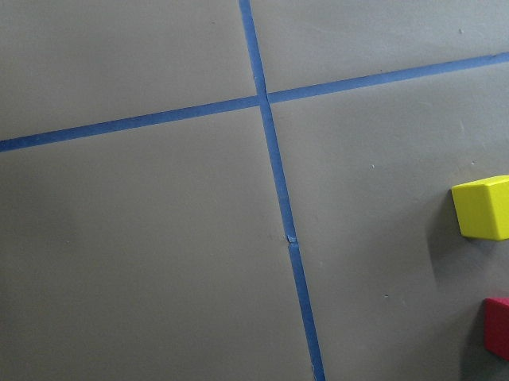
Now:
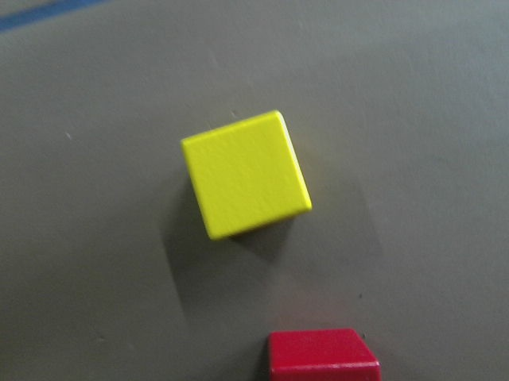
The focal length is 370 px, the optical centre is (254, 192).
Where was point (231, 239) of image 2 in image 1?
[466, 239]
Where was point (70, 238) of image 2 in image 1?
[370, 231]
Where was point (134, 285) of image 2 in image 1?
[408, 263]
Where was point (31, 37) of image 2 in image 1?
[352, 99]
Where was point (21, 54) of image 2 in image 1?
[345, 109]
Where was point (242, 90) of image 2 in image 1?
[478, 148]
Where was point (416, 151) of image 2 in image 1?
out of view
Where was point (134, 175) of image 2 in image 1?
[411, 195]
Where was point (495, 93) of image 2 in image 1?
out of view
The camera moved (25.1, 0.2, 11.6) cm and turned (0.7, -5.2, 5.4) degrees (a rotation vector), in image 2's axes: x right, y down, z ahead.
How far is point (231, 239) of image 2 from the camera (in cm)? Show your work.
Match in image 1: (466, 239)
Lens distortion: small
With the camera's turn undone = (466, 239) rotated by (-0.7, 5.2, -5.4) degrees = (518, 223)
Parallax in x = 518 - 231 = 287 px
Pixels from centre = 518 - 254 = 264 px
Depth = (focal length · move right - pixels from centre · move ahead) / parallax = (370 · 25.1 - 264 · 11.6) / 287 = (9287 - 3062.4) / 287 = 6224.6 / 287 = 21.7 cm
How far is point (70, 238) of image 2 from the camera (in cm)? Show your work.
Match in image 1: (370, 231)
Lens distortion: small
With the camera's turn undone = (370, 231) rotated by (-0.7, 5.2, -5.4) degrees = (412, 224)
Parallax in x = 412 - 70 = 342 px
Pixels from centre = 412 - 254 = 158 px
Depth = (focal length · move right - pixels from centre · move ahead) / parallax = (370 · 25.1 - 158 · 11.6) / 342 = (9287 - 1832.8) / 342 = 7454.2 / 342 = 21.8 cm
